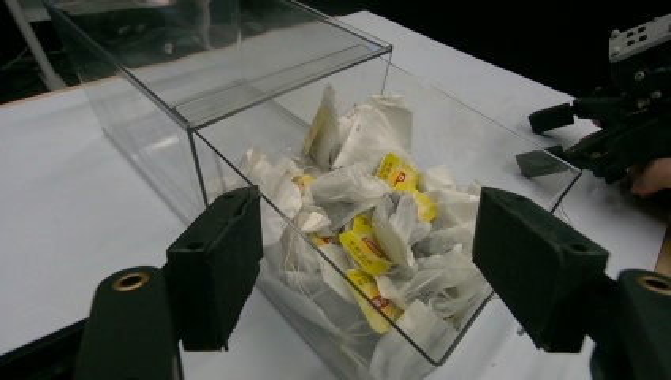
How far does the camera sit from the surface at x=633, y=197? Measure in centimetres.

~32.4 centimetres

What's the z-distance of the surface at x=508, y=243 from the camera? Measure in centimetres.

~8.6 centimetres

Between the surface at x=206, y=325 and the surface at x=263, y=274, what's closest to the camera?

the surface at x=206, y=325

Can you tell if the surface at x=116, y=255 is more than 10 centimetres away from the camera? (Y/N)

Y

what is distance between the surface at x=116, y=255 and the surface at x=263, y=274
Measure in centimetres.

~10.6 centimetres

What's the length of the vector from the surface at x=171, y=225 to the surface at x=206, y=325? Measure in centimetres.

~19.9 centimetres

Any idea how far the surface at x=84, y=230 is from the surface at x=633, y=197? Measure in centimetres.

~46.7 centimetres

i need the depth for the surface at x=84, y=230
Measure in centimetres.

~23.8 centimetres

